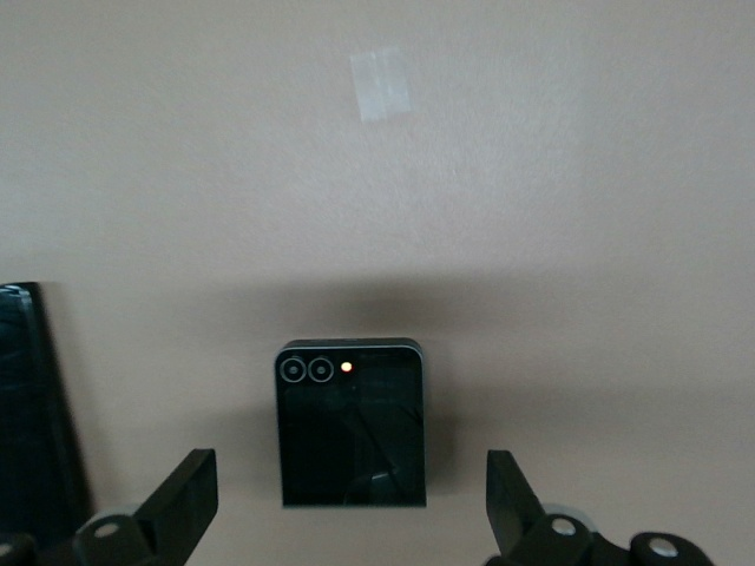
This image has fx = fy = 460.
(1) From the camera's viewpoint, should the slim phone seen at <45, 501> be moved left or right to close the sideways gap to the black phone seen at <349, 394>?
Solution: right
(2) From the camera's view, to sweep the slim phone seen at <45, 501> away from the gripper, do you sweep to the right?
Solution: no
